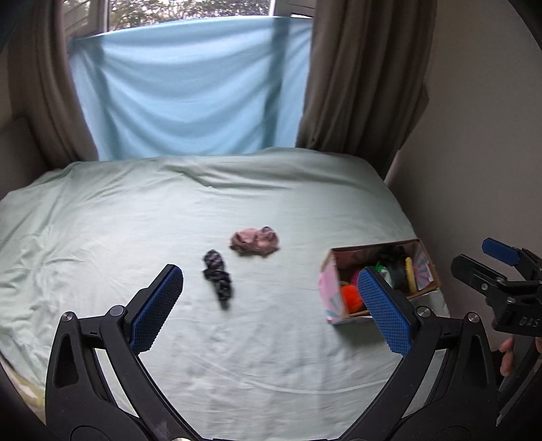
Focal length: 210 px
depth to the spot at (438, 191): 0.67 metres
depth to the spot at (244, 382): 0.33 metres
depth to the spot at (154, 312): 0.07 metres
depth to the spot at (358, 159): 0.89 metres
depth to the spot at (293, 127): 1.06 metres
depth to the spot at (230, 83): 0.83 metres
